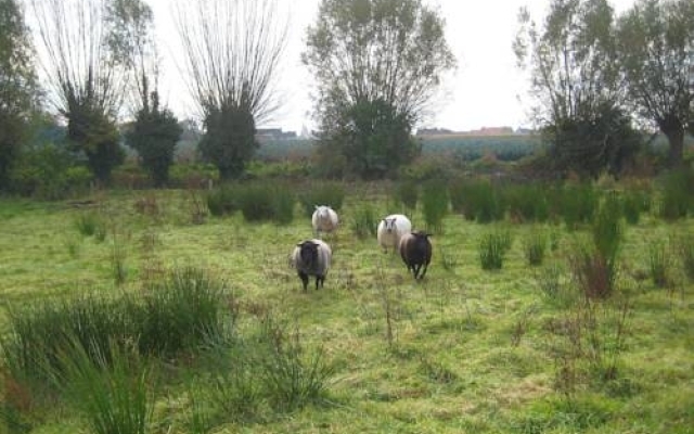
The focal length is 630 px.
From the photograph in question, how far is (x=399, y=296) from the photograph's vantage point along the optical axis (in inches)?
253

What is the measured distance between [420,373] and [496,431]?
3.07ft

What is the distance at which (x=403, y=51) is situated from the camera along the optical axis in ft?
85.9

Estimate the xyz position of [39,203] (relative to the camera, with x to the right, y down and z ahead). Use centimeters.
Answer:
(-931, -41, 1922)

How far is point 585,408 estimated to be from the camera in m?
3.59

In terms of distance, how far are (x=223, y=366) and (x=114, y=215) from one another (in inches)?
467

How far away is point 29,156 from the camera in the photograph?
2308 centimetres

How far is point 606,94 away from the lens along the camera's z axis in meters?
23.1

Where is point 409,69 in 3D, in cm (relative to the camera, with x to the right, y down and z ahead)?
(260, -612, 2642)

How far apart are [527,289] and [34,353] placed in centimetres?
463

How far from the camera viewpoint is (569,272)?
23.0ft

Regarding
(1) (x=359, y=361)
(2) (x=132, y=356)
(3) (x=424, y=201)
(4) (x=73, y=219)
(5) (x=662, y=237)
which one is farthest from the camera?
(4) (x=73, y=219)

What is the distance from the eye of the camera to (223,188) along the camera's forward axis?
580 inches

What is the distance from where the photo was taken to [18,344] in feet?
14.0

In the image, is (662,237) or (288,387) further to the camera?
(662,237)

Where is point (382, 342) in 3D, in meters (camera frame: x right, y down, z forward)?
(0.27, 0.98, 4.95)

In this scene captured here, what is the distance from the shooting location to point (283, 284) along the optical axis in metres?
7.25

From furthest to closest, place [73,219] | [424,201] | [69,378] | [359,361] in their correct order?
[73,219], [424,201], [359,361], [69,378]

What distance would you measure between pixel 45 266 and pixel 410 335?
239 inches

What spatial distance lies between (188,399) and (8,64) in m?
20.2

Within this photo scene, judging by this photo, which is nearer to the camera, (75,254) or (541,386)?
(541,386)

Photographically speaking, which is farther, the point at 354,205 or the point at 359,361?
the point at 354,205

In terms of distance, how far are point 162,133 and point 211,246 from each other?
16377 mm
